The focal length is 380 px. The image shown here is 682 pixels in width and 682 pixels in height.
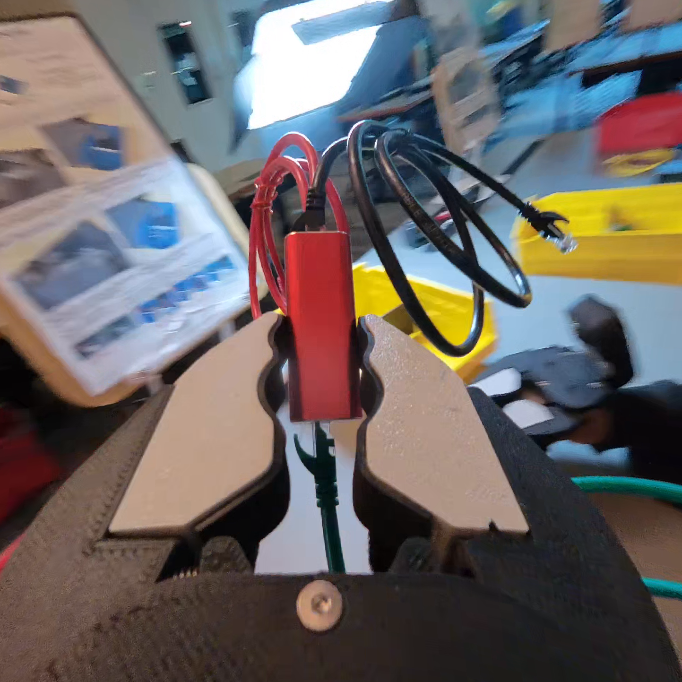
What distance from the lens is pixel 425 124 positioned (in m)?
3.950

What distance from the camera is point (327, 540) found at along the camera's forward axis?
0.123 meters

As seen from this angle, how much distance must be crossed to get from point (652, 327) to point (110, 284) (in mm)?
760

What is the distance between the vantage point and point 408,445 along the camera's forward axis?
0.079 meters

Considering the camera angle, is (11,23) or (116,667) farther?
(11,23)

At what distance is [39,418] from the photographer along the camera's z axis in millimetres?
1906

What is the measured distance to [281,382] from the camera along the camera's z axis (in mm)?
106

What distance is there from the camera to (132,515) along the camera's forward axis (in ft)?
0.204

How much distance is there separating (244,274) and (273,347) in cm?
52.9

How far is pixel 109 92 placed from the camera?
0.518 meters

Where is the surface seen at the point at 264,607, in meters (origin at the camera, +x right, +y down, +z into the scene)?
(-0.010, 0.035, 0.049)

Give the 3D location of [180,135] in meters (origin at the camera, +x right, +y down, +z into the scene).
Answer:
(-2.001, -2.513, 4.609)

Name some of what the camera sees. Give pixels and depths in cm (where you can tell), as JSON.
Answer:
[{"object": "coiled black cord", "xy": [434, 235]}, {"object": "coiled red cord", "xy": [263, 203]}, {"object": "green cord", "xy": [328, 500]}, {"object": "small red metal switch", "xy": [322, 323], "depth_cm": 10.6}]

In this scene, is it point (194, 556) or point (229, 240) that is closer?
point (194, 556)

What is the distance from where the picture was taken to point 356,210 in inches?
135.37

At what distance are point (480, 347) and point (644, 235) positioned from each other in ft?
1.097

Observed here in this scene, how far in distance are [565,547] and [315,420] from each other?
62 mm
